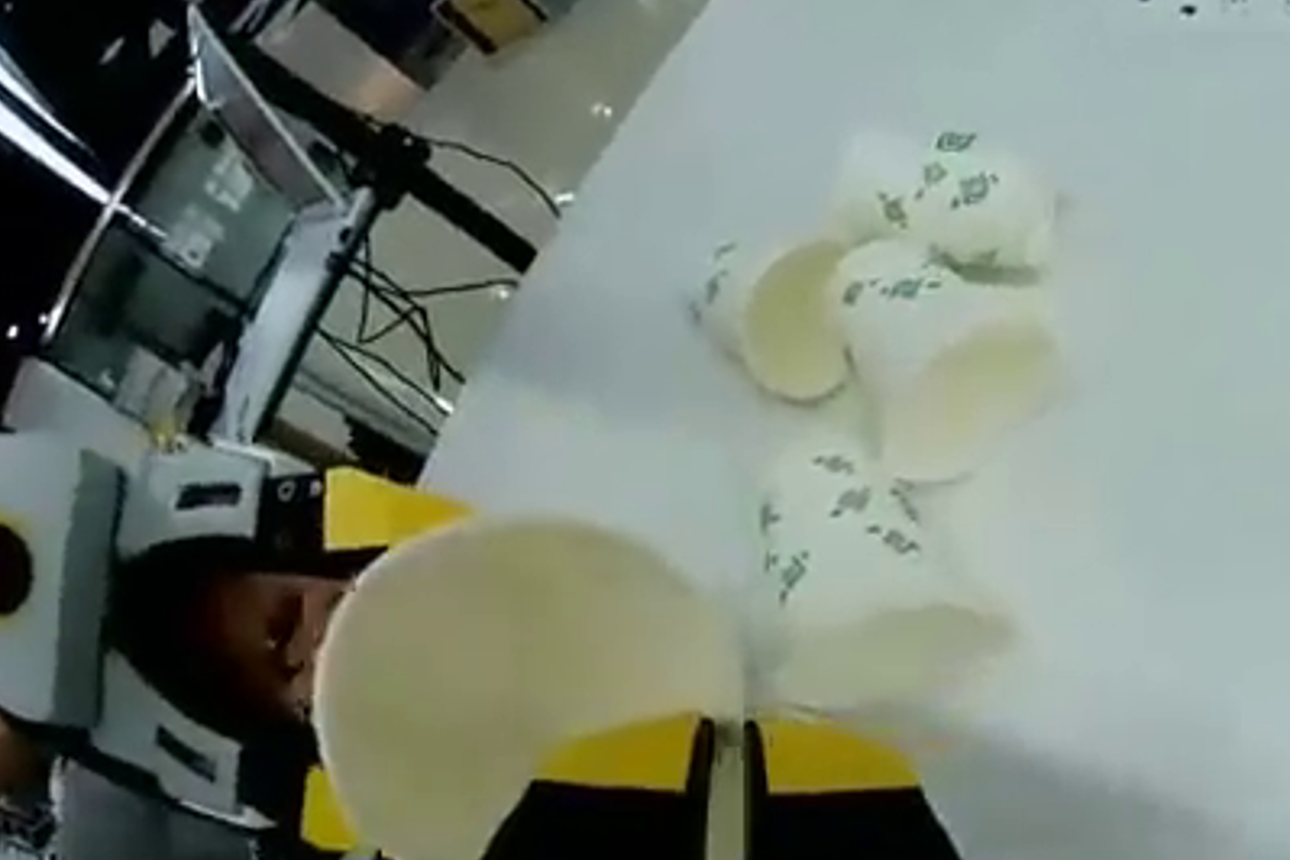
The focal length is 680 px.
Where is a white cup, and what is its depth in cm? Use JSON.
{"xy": [958, 363], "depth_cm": 23.3}
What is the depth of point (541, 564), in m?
0.11
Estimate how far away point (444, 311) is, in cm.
271.7
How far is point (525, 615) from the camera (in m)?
0.11
